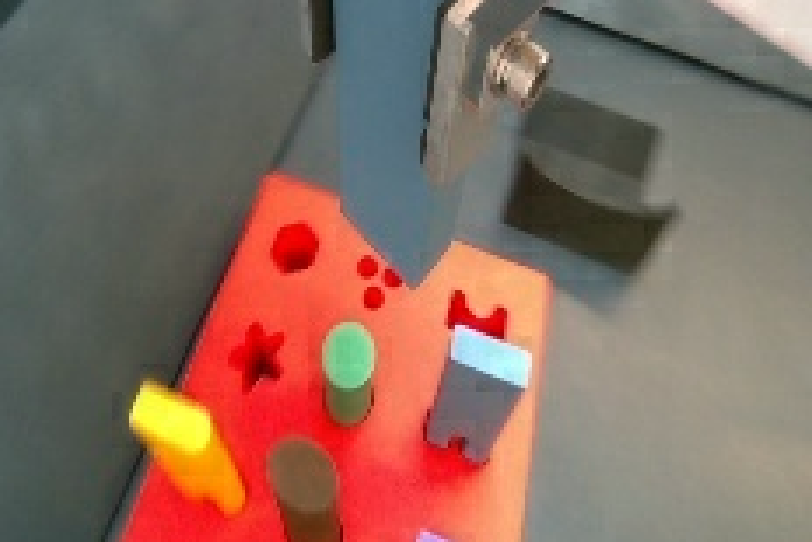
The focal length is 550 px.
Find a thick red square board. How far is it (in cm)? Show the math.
Location: (393, 487)
Opposite edges: (188, 375), (522, 501)
Span in the image = sqrt((522 - 188)**2 + (501 - 375)**2) = 357 px
Actual span ~ 22.6 cm
Depth = focal length * actual span / span in the image = 550 * 22.6 / 357 = 34.8 cm
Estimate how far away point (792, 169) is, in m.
0.522
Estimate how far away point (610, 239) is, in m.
0.453
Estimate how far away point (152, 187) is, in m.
0.420
